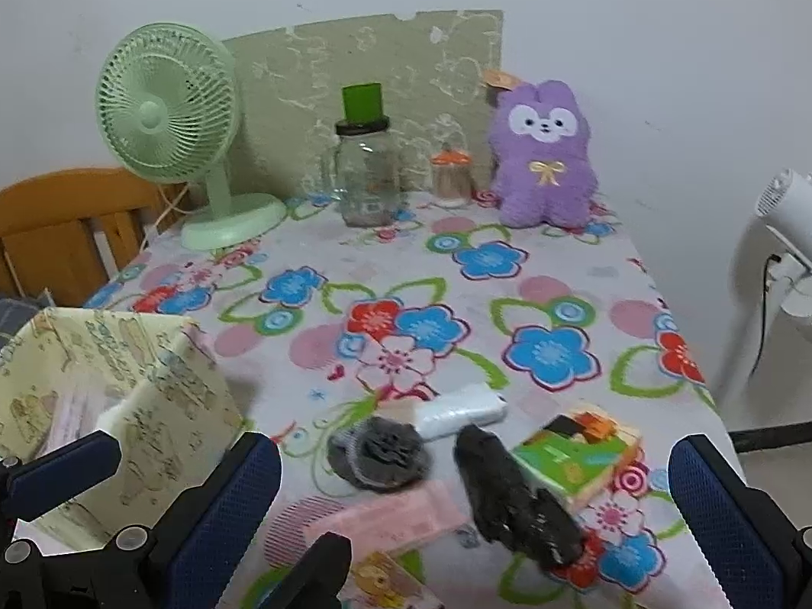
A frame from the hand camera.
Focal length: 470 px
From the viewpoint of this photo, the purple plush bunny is 58.2 cm away.
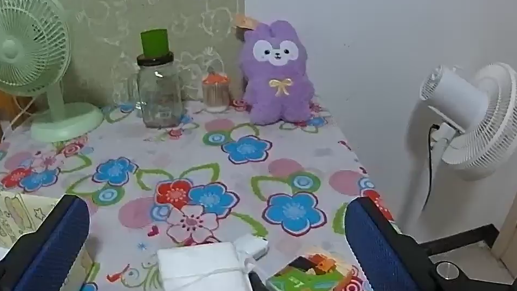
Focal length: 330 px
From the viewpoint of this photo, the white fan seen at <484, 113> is 55.8 cm away.
